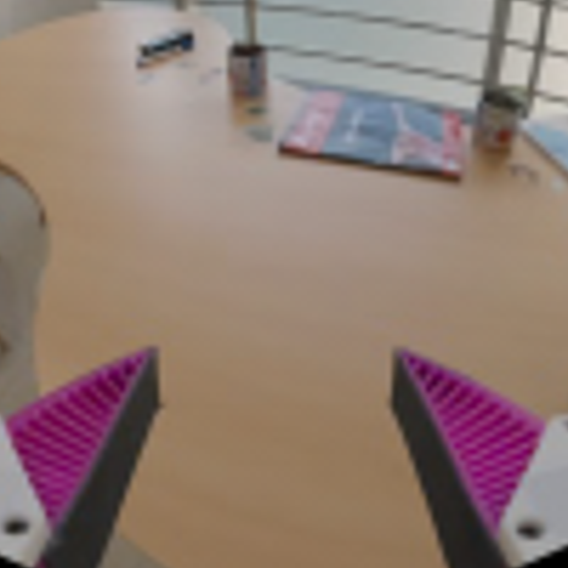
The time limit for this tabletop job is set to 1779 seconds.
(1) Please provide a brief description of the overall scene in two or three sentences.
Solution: The photograph shows a light wooden table with a curved edge, viewed from behind two gripper fingers. Toward the far side of the table are a flat item with a printed cover, two small cylindrical containers and a small dark object. A railing with horizontal bars stands beyond the table.
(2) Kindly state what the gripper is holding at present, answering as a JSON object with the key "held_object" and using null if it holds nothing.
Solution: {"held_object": null}
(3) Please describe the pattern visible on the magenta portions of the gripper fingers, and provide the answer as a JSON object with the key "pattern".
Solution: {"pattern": "parallel ridges or stripes"}
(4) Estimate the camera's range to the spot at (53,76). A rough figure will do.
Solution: 0.97 meters
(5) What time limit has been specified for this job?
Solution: 1779 seconds
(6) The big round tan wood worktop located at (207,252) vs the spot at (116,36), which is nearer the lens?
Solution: the big round tan wood worktop located at (207,252)
